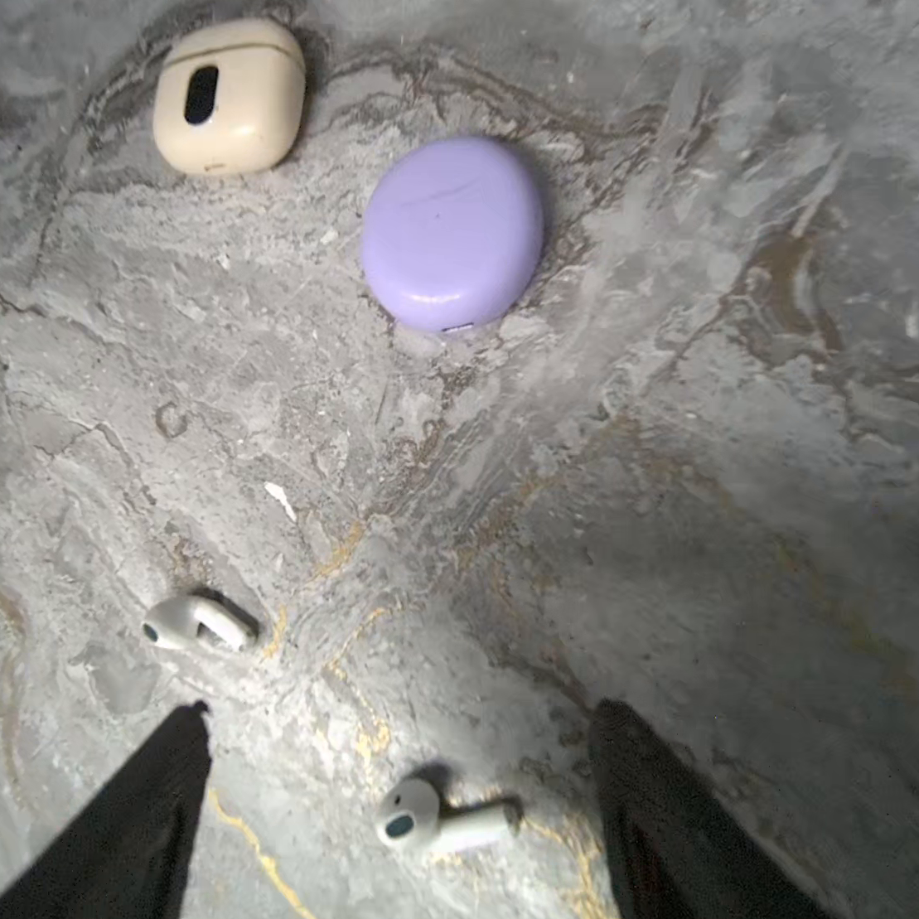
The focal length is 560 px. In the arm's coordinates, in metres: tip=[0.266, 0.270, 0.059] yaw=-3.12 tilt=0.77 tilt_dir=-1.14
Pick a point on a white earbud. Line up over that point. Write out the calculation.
White earbud: at (408, 825)
Going straight down, the gripper lands at: (466, 678)
Gap right in the picture ≈ -0.011 m
Gap up in the picture ≈ -0.027 m
Picture right, in the arm's axes = (cos(yaw), sin(yaw)) = (cos(-3.12), sin(-3.12)) = (-1.000, -0.022)
Picture up, in the arm's axes = (-sin(yaw), cos(yaw)) = (0.022, -1.000)
Move = gap right × picture right + gap up × picture up = -0.011 × (-1.000, -0.022) + (-0.027) × (0.022, -1.000) = (0.010, 0.027) m
Goal = tip + move = (0.266, 0.270) + (0.010, 0.027) = (0.276, 0.297) m
Distance to move = √(0.010² + 0.027²) = 0.029 m
Lined up before the move (within 0.02 m)? 0.029 ≥ 0.02, so no
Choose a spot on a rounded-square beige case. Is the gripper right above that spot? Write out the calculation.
Rounded-square beige case: at (231, 87)
Going straight down, the gripper lands at: (466, 678)
Gap right in the picture ≈ -0.061 m
Gap up in the picture ≈ 0.161 m
Picture right, in the arm's axes = (cos(yaw), sin(yaw)) = (cos(-3.12), sin(-3.12)) = (-1.000, -0.022)
Picture up, in the arm's axes = (-sin(yaw), cos(yaw)) = (0.022, -1.000)
Move = gap right × picture right + gap up × picture up = -0.061 × (-1.000, -0.022) + 0.161 × (0.022, -1.000) = (0.065, -0.160) m
Goal = tip + move = (0.266, 0.270) + (0.065, -0.160) = (0.331, 0.110) m
Distance to move = √(0.065² + (-0.160)²) = 0.173 m
Lined up (within 0.02 m)? 0.173 ≥ 0.02, so no
